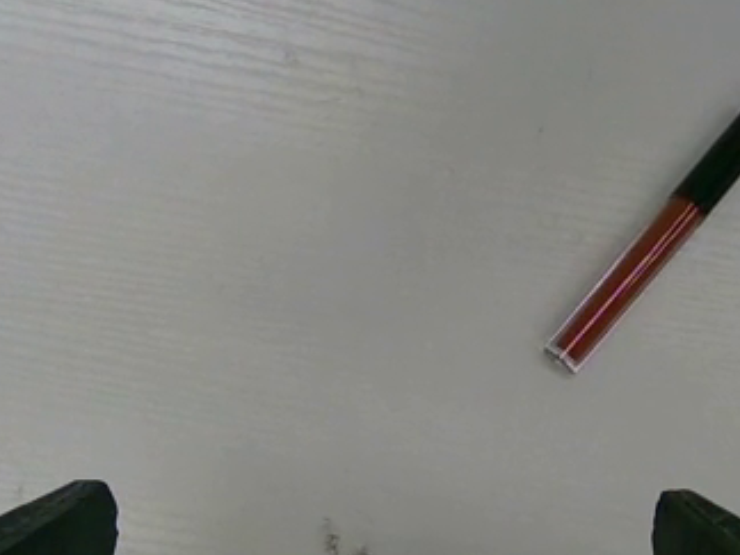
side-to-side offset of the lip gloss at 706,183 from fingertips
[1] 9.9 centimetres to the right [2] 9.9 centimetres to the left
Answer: [1] 9.9 centimetres to the right
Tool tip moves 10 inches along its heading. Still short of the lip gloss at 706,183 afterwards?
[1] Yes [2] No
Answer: [2] No
